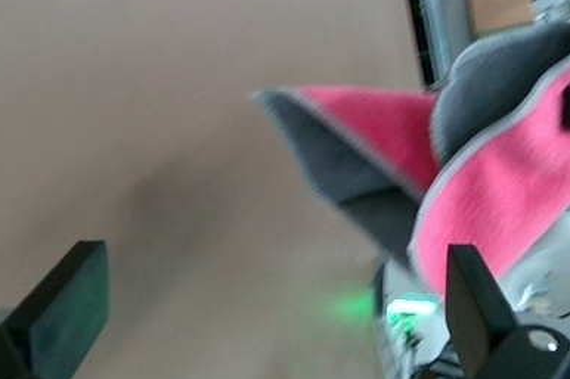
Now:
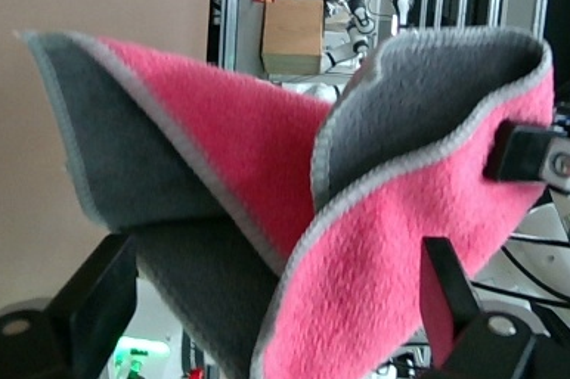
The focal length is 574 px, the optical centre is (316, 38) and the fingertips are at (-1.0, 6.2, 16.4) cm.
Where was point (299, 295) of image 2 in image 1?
[436, 226]
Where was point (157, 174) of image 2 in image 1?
[350, 164]
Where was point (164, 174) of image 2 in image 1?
[354, 164]
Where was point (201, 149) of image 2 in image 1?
[369, 144]
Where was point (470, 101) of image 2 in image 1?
[535, 77]
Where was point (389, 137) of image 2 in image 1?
[484, 114]
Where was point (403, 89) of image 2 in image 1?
[487, 79]
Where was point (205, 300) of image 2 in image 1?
[398, 239]
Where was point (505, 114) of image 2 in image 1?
[567, 81]
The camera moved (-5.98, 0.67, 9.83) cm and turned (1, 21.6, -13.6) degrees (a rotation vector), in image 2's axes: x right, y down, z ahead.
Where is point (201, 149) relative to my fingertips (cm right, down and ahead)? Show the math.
Match in image 1: (369, 144)
Lens distortion: small
With the camera's turn undone = (369, 144) rotated by (-1, -21.6, 13.6) degrees = (120, 143)
Shift in x = 120 − 201 = -81 px
Pixels from centre = 120 − 316 = -196 px
Depth = (focal length × move right − pixels from centre × move ahead) ÷ shift = (574 × (-5.98) − (-196) × 9.83) ÷ (-81) = (-3432.52 − (-1926.68)) ÷ (-81) = -1505.84 ÷ (-81) = 18.6 cm
Right of the camera = (x − centre x) × depth ÷ focal length = (201 − 316) × 18.6 ÷ 574 = -3.7 cm
Down from the camera = (y − centre y) × depth ÷ focal length = (149 − 38) × 18.6 ÷ 574 = 3.6 cm
Offset = (right, down, depth) − fingertips = (-3.7, 3.6, 18.6) − (-1.0, 6.2, 16.4) = (-2.7, -2.6, 2.2) cm
Would closing now pinch that exact spot? no
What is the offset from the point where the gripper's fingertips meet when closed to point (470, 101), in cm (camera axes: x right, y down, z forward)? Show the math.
Match in image 1: (535, 77)
Lens distortion: small
With the camera's turn undone = (535, 77) rotated by (-1, -21.6, 13.6) degrees = (296, 107)
Shift in x = 296 − 470 = -174 px
Pixels from centre = 296 − 316 = -20 px
Depth = (focal length × move right − pixels from centre × move ahead) ÷ shift = (574 × (-5.98) − (-20) × 9.83) ÷ (-174) = (-3432.52 − (-196.6)) ÷ (-174) = -3235.92 ÷ (-174) = 18.6 cm
Right of the camera = (x − centre x) × depth ÷ focal length = (470 − 316) × 18.6 ÷ 574 = 5.0 cm
Down from the camera = (y − centre y) × depth ÷ focal length = (101 − 38) × 18.6 ÷ 574 = 2.0 cm
Offset = (right, down, depth) − fingertips = (5.0, 2.0, 18.6) − (-1.0, 6.2, 16.4) = (6.0, -4.2, 2.2) cm
Would closing now pinch that exact spot? no
